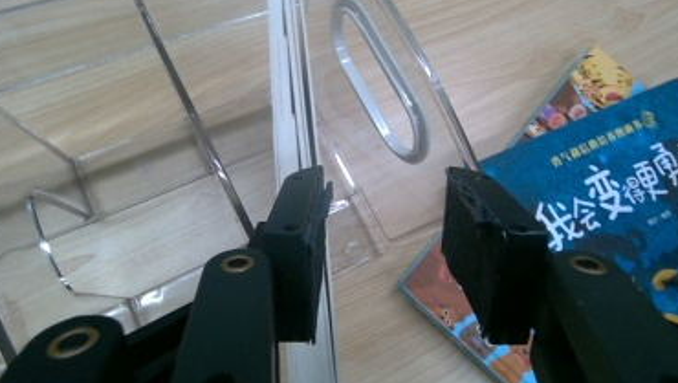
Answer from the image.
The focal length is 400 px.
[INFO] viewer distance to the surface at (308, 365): 12 centimetres.
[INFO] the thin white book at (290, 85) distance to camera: 15 centimetres.
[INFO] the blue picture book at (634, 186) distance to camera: 29 centimetres.
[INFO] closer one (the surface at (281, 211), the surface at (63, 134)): The surface at (281, 211).
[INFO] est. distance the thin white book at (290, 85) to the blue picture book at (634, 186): 28 centimetres.
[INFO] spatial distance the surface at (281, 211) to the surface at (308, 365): 6 centimetres.
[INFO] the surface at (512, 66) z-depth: 33 centimetres.
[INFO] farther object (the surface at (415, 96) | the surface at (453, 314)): The surface at (453, 314).
